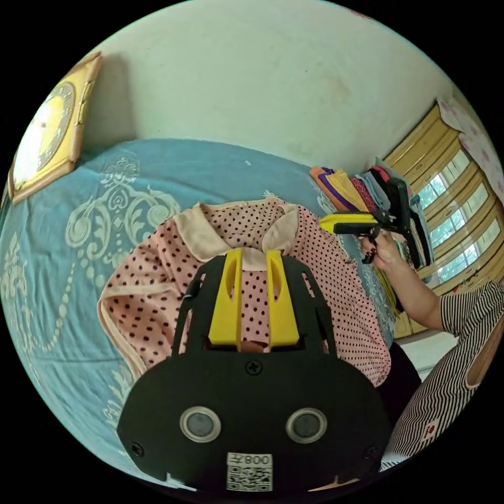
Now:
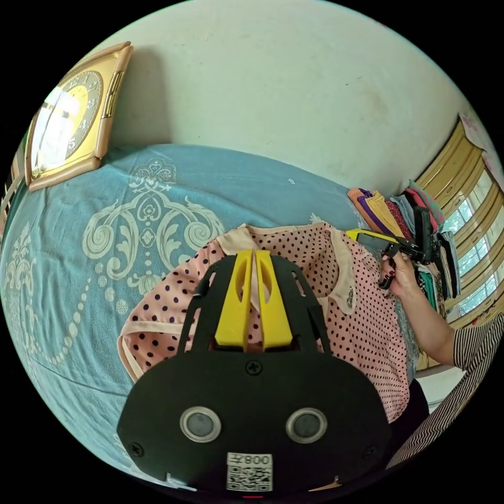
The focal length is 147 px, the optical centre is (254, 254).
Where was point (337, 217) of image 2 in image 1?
[295, 193]
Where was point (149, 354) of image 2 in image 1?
[123, 316]
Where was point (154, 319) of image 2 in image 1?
[124, 284]
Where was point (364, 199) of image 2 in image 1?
[325, 176]
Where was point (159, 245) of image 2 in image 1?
[127, 227]
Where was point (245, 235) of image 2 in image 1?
[199, 212]
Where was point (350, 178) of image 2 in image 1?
[312, 157]
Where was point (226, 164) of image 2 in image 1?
[184, 153]
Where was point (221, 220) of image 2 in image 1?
[178, 202]
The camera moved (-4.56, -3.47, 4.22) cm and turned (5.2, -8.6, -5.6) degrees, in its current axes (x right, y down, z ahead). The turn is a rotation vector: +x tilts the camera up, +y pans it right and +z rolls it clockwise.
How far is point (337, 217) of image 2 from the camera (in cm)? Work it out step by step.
Same point in image 1: (295, 193)
Lens distortion: too large to triangulate
Depth by eye ≈ 45.7 cm
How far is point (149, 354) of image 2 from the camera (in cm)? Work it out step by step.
Same point in image 1: (123, 316)
Lens distortion: too large to triangulate
Depth by eye ≈ 12.1 cm
